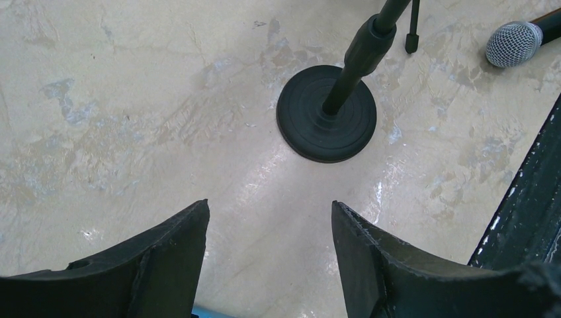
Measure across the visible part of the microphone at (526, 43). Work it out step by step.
Real size ≈ 4.2 cm
Endpoints: (520, 21), (530, 58)
Size in pixels = √((530 − 520)² + (58 − 21)²) = 38 px
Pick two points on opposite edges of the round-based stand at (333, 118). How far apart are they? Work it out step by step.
Real size ≈ 11.0 cm
Endpoints: (283, 88), (369, 141)
Size in pixels = √((369 − 283)² + (141 − 88)²) = 101 px
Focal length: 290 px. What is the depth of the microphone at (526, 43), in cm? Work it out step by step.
Distance from the camera = focal length × real size / size in pixels = 290 × 4.2 / 38 = 32.1 cm
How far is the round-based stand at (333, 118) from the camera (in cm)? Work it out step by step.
Distance from the camera = focal length × real size / size in pixels = 290 × 11.0 / 101 = 31.6 cm
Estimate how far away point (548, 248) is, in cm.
30.2
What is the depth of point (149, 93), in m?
0.307
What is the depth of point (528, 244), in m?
0.303
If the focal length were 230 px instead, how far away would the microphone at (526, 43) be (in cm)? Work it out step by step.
Distance from the camera = focal length × real size / size in pixels = 230 × 4.2 / 38 = 25.4 cm
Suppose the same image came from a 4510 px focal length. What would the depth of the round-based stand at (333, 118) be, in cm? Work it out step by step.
Distance from the camera = focal length × real size / size in pixels = 4510 × 11.0 / 101 = 491.2 cm
